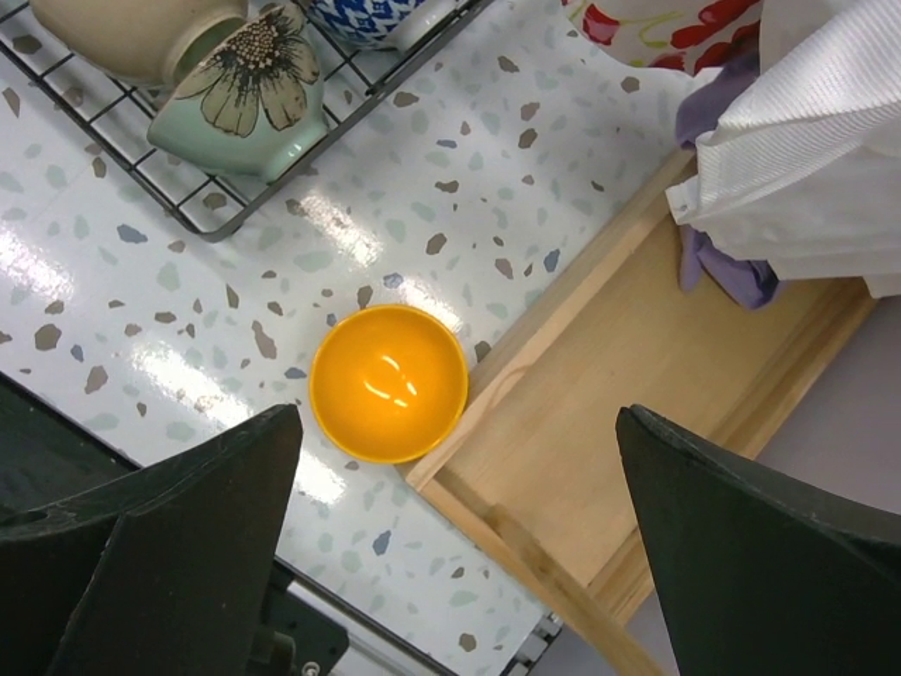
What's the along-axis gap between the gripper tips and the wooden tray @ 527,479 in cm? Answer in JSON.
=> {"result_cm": 13.7}
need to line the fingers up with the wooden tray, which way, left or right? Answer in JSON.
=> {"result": "right"}
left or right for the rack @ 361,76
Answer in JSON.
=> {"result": "left"}
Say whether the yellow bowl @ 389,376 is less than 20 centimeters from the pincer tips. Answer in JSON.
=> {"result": false}
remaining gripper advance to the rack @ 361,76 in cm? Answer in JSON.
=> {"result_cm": 32.7}
